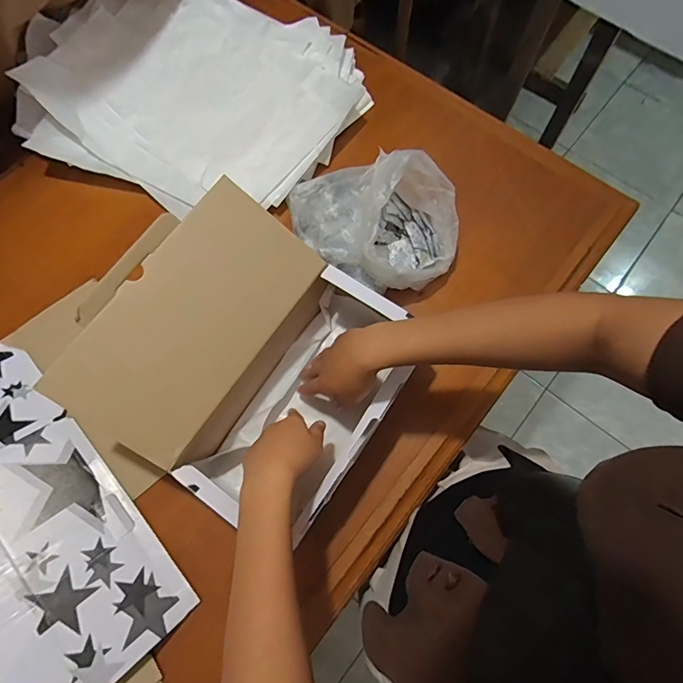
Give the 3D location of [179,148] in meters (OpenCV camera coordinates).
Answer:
(-0.241, -0.288, 0.644)

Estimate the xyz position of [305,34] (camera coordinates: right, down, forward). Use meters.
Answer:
(-0.056, -0.481, 0.678)

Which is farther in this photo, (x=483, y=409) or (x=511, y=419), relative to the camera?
(x=511, y=419)

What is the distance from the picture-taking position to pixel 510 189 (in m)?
0.64

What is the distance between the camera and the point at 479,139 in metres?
0.67

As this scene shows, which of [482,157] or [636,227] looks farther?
[636,227]

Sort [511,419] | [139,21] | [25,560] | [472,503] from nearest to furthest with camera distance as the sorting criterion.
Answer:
[472,503] → [25,560] → [139,21] → [511,419]

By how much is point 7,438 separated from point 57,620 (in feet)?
0.68

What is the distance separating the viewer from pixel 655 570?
0.611ft

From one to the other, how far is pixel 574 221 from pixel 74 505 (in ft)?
2.46

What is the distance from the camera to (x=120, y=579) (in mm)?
476

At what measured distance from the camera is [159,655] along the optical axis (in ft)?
1.56

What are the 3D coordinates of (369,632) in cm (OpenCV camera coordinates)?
(2.2, 22.6, 33.5)

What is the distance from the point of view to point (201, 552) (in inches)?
20.14

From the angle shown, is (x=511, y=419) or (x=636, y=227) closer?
(x=511, y=419)

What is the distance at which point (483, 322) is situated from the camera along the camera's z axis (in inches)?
14.20

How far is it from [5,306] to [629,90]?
1908mm

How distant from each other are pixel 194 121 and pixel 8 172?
294mm

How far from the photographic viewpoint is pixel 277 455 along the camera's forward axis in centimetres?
37.2

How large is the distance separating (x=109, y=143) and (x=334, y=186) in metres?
0.36

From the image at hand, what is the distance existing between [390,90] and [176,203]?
37.3cm

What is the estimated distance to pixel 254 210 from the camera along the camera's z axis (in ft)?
1.55

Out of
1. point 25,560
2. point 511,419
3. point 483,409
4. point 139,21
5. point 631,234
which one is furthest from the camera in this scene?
point 631,234
